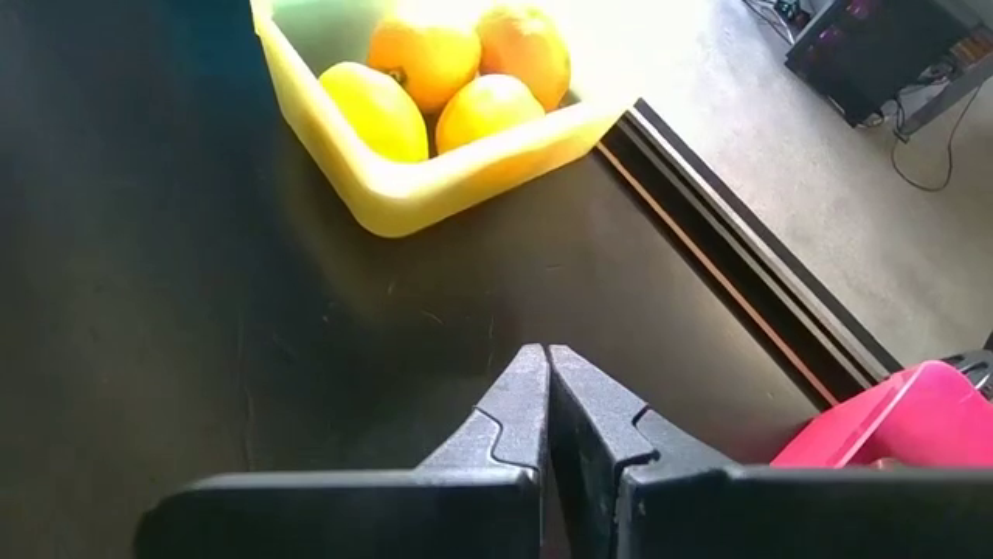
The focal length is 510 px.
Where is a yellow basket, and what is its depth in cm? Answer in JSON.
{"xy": [401, 196], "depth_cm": 20.9}
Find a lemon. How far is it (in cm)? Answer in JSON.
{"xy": [494, 103], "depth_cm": 25.8}
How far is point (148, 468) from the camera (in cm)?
18.3
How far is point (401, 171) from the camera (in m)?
0.207
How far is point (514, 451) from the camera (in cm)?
6.2
